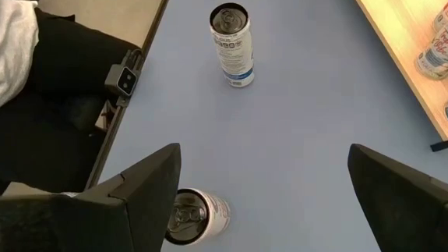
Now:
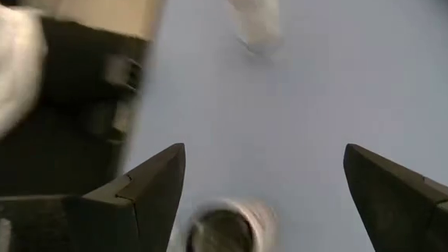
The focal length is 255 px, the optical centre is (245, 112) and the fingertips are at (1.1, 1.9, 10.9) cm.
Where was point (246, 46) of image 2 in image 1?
[225, 73]
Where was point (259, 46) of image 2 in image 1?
[236, 74]
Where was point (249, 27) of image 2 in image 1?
[229, 60]
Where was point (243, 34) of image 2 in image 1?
[223, 64]
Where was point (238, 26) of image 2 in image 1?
[220, 57]
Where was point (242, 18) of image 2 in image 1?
[224, 53]
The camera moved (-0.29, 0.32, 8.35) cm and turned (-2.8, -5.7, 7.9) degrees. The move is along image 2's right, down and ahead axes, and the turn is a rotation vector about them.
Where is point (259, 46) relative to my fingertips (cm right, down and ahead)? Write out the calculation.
Same point in image 1: (236, 74)
Lens distortion: small
Without the rotation = (236, 74) rotated by (2.8, 5.7, -7.9) degrees = (255, 61)
Disparity in y = 61 − 46 = 15 px
Pixels from centre = 61 − 112 = -51 px
Depth = (focal length × move down − pixels from centre × move ahead) / disparity = (255 × 0.32 − (-51) × 8.35) / 15 = (81.6 − (-425.85)) / 15 = 507.45 / 15 = 33.8 cm
Right of the camera = (x − centre x) × depth / focal length = (259 − 245) × 33.8 / 255 = 1.9 cm
Down from the camera = (y − centre y) × depth / focal length = (46 − 112) × 33.8 / 255 = -8.7 cm
Offset = (right, down, depth) − fingertips = (1.9, -8.7, 33.8) − (1.1, 1.9, 10.9) = (0.8, -10.6, 22.9) cm
Would closing now pinch that exact spot? no
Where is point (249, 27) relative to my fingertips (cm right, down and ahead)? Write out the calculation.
Same point in image 1: (229, 60)
Lens distortion: small
Without the rotation = (229, 60) rotated by (2.8, 5.7, -7.9) degrees = (246, 48)
Disparity in y = 48 − 27 = 21 px
Pixels from centre = 48 − 112 = -64 px
Depth = (focal length × move down − pixels from centre × move ahead) / disparity = (255 × 0.32 − (-64) × 8.35) / 21 = (81.6 − (-534.4)) / 21 = 616 / 21 = 29.3 cm
Right of the camera = (x − centre x) × depth / focal length = (249 − 245) × 29.3 / 255 = 0.5 cm
Down from the camera = (y − centre y) × depth / focal length = (27 − 112) × 29.3 / 255 = -9.8 cm
Offset = (right, down, depth) − fingertips = (0.5, -9.8, 29.3) − (1.1, 1.9, 10.9) = (-0.6, -11.7, 18.4) cm
Would closing now pinch that exact spot? no
